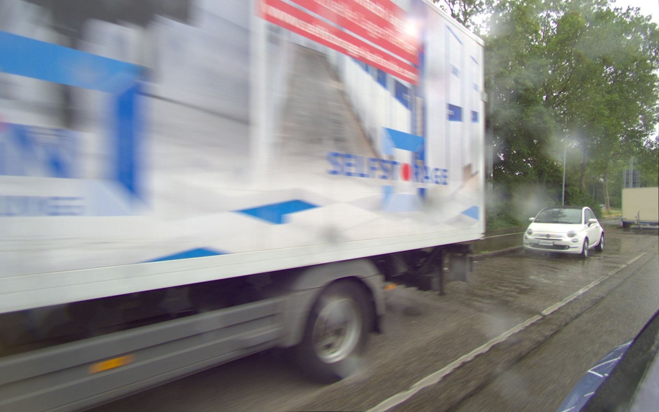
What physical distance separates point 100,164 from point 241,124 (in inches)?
33.6

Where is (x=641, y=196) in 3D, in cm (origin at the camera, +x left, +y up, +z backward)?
(-2050, 37, -2207)

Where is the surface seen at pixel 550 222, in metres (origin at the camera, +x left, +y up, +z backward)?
(-7.03, -0.62, -10.66)

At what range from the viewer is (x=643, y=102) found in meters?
38.8

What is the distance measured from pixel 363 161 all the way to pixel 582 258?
9.81 metres

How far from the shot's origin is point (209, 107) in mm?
2112

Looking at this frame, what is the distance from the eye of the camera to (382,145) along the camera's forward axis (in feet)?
10.8

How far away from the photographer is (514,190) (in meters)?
21.5

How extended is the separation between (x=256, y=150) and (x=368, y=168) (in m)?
1.18

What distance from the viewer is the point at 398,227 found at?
3.39 meters

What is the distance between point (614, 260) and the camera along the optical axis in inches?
364

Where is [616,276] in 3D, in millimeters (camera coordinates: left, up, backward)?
(-6170, -1520, -7219)

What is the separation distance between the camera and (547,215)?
40.3 ft

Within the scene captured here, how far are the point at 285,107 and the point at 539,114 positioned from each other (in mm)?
20127

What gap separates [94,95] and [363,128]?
79.6 inches

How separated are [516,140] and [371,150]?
18.8 meters

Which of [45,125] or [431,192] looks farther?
[431,192]

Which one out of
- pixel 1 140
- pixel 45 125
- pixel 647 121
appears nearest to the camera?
pixel 1 140

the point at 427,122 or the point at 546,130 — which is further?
the point at 546,130

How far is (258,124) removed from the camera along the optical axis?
2.36m

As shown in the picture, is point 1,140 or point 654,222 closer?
point 1,140

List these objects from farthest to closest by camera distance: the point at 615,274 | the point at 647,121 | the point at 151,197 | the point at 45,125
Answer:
1. the point at 647,121
2. the point at 615,274
3. the point at 151,197
4. the point at 45,125

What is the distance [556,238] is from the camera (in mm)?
10023
